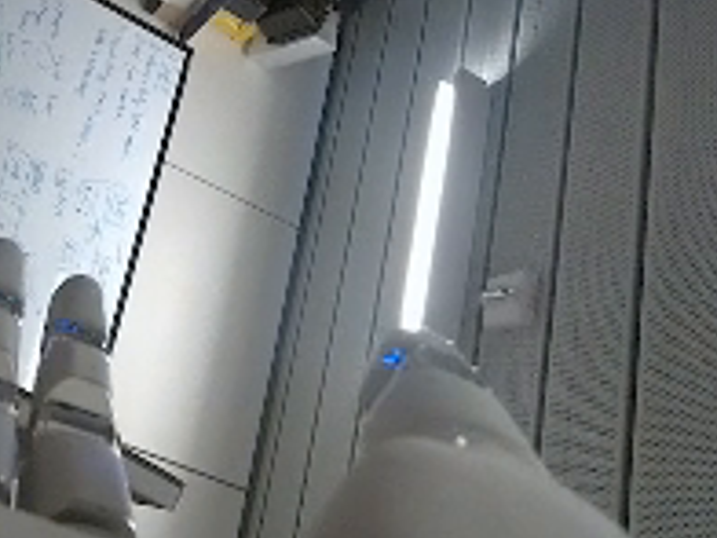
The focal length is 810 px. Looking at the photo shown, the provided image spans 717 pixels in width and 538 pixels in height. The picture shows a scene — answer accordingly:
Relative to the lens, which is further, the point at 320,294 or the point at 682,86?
the point at 320,294

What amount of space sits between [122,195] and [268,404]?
837 mm

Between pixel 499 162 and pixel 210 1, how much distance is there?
959 millimetres

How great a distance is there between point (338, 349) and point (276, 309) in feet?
1.175

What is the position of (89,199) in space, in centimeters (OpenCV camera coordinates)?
(-71.5, -17.4, 207.4)

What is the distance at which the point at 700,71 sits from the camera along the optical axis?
1907mm

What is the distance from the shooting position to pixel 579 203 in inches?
78.98

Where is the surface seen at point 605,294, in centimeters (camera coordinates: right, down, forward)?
(46.6, 5.1, 187.0)

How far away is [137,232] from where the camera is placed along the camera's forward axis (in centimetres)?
216.0

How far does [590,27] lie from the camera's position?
2.193 meters

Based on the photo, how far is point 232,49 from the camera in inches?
107.53

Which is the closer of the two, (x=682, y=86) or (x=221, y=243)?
(x=682, y=86)

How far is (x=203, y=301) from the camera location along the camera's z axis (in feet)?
8.380

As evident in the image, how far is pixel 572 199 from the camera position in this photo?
6.640ft

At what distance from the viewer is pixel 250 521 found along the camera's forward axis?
246.2 cm

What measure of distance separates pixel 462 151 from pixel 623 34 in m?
0.424

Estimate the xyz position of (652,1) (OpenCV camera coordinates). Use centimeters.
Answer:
(60.5, -54.4, 207.7)

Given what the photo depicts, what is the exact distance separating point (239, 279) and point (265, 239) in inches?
6.57

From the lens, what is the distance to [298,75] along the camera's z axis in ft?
9.519

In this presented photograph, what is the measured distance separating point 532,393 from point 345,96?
1.358m
